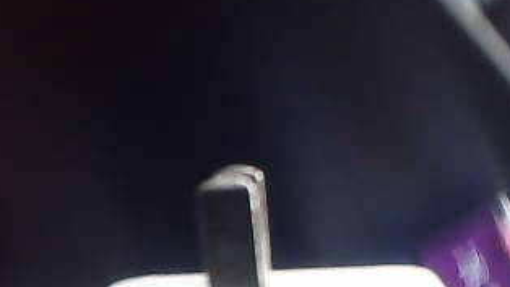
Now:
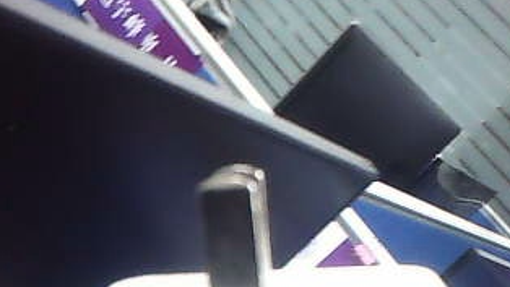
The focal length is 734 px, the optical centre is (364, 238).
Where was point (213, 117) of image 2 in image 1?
[468, 56]
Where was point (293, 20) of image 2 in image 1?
out of view
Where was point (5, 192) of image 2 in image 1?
[213, 102]
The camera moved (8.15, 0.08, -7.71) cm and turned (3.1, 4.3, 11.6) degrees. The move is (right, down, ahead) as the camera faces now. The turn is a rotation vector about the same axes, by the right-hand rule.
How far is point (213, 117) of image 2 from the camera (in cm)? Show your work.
Same point in image 1: (468, 56)
Lens distortion: small
Corrected for the turn = (468, 56) rotated by (-3.1, -4.3, -11.6) degrees = (378, 87)
Parallax in x = 378 − 213 = 165 px
Pixels from centre = 378 − 364 = 14 px
Depth = (focal length × move right − pixels from centre × move ahead) / parallax = (734 × 8.15 − 14 × (-7.71)) / 165 = (5982.1 − (-107.94)) / 165 = 6090.04 / 165 = 36.9 cm
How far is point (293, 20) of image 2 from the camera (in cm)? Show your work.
Same point in image 1: out of view, so can't triangulate
Depth ≈ 215.7 cm
